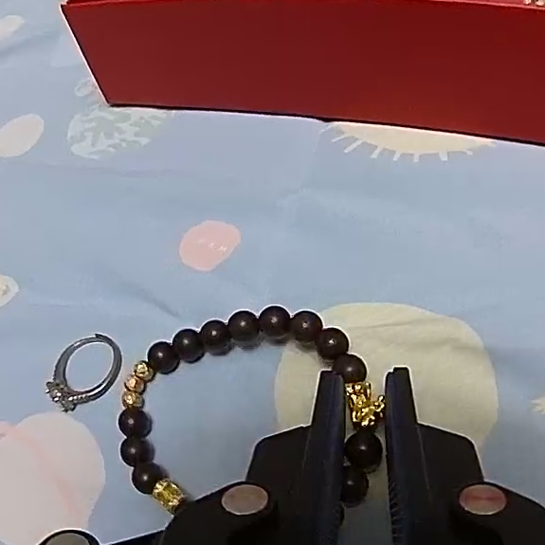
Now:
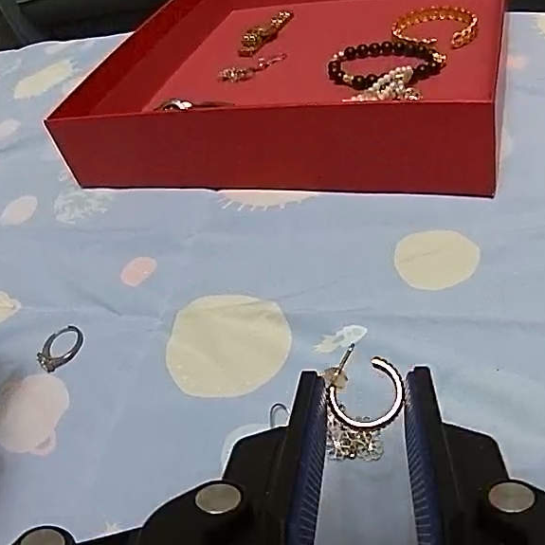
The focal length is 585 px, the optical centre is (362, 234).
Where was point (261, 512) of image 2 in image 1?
on the gripper
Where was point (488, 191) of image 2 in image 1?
out of view
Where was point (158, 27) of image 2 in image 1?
out of view
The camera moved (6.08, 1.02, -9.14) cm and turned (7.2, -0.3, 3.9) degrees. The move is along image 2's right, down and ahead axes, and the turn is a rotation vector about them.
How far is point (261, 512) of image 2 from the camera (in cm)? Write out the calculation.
Same point in image 1: it moves with the camera, so can't triangulate
Estimated depth ≈ 7.6 cm
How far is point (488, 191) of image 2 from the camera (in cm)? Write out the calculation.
Same point in image 1: out of view, so can't triangulate
Estimated depth ≈ 24.8 cm
